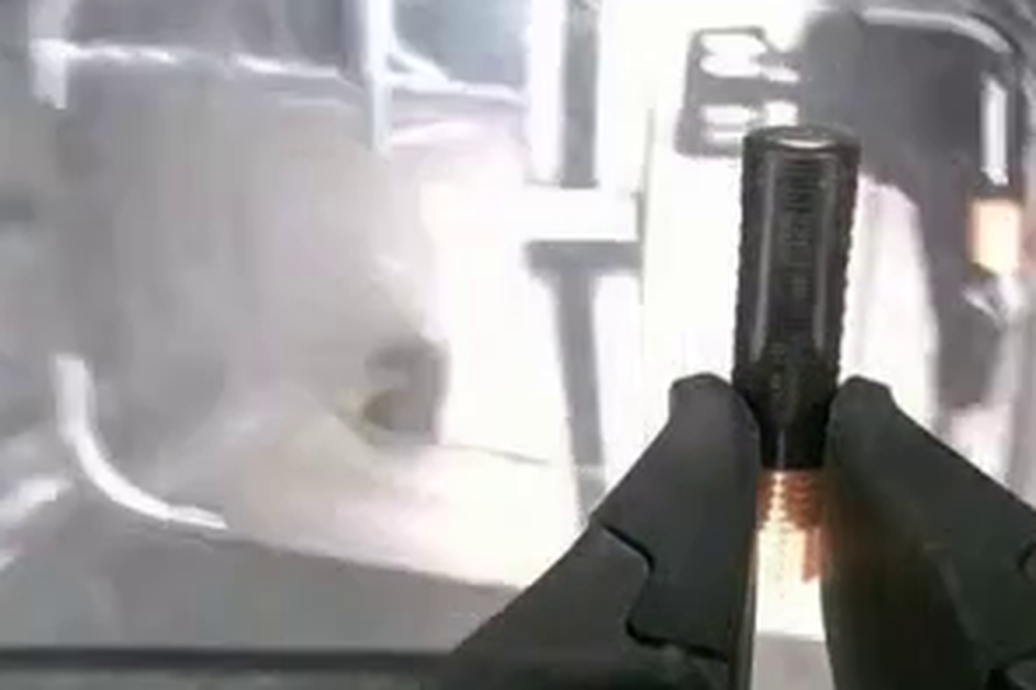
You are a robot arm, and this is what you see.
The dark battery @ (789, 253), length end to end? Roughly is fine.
3 cm.

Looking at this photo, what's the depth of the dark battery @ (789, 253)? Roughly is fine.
10 cm.

